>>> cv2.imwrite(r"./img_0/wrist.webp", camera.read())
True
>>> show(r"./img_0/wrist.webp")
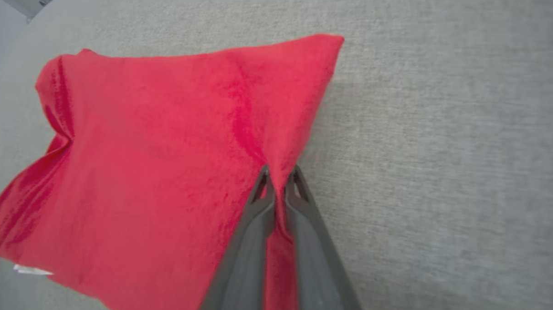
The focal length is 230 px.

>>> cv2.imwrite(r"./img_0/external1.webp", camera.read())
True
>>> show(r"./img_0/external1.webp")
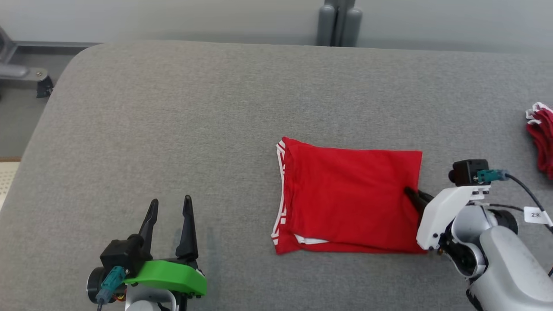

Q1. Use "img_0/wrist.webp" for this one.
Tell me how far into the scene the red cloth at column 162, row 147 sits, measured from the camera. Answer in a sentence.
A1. The z-distance from the camera to the red cloth at column 162, row 147 is 13.5 cm.

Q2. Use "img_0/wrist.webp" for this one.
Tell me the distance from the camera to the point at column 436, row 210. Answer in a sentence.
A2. The point at column 436, row 210 has a depth from the camera of 9.9 cm.

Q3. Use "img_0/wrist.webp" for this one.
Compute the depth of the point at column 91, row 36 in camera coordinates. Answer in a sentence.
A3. The point at column 91, row 36 sits 22.2 cm from the camera.

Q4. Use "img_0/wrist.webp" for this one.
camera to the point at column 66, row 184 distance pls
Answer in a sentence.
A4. The point at column 66, row 184 has a depth from the camera of 15.2 cm.

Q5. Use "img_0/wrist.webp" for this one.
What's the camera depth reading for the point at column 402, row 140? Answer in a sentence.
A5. The range from the camera to the point at column 402, row 140 is 11.0 cm.

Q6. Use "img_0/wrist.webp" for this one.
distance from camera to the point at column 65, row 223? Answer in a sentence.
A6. The distance from the camera to the point at column 65, row 223 is 14.2 cm.

